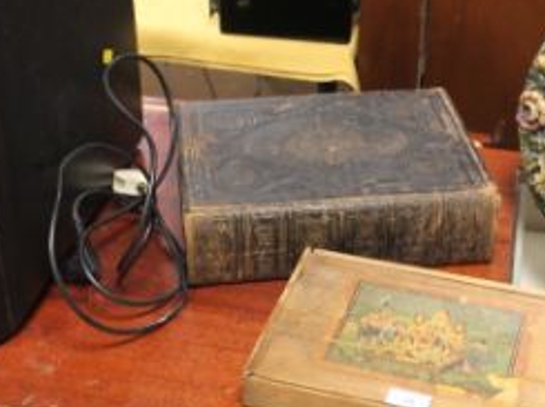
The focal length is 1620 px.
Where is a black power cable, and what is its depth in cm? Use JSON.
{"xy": [123, 207], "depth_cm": 167.6}
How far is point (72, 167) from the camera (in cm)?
159.0
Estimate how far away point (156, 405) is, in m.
1.46
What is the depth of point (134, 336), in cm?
153.2
